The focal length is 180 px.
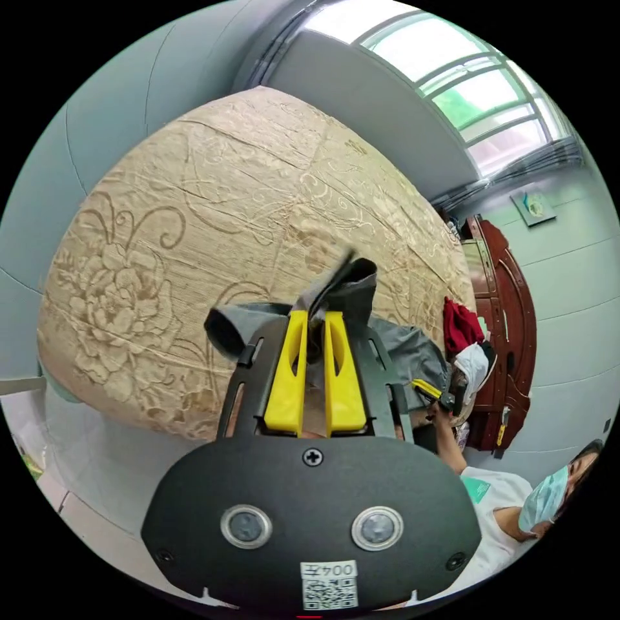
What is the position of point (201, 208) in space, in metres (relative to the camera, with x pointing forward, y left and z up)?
(0.352, 0.272, 0.264)

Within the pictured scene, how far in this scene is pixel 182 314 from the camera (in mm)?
312

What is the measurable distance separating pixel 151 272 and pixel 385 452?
0.450 meters

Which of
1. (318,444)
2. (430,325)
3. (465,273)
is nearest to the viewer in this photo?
(318,444)

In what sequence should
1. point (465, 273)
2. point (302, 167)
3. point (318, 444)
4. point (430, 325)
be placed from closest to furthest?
point (318, 444) → point (302, 167) → point (430, 325) → point (465, 273)

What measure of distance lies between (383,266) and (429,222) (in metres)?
0.987

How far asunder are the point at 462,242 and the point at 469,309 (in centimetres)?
95.6

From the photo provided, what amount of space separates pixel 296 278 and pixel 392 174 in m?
1.247

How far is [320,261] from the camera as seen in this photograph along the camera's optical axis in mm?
509

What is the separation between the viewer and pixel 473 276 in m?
1.417

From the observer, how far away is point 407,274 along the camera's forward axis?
772 millimetres

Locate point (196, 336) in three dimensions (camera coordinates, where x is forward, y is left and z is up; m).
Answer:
(0.320, 0.229, -0.040)

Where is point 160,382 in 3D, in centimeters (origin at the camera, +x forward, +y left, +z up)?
(26.4, 29.1, -12.6)

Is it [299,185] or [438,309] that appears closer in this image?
[299,185]

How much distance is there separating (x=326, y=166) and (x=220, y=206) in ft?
1.687

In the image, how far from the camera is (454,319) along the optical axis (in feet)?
3.096

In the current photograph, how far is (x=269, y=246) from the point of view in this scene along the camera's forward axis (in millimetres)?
433

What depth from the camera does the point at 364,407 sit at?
0.221 feet

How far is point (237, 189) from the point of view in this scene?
0.408m

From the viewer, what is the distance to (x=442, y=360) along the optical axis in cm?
77.5

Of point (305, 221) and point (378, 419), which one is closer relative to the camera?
point (378, 419)

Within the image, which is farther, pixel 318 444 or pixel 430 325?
pixel 430 325

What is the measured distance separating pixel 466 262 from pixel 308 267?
2.023 m
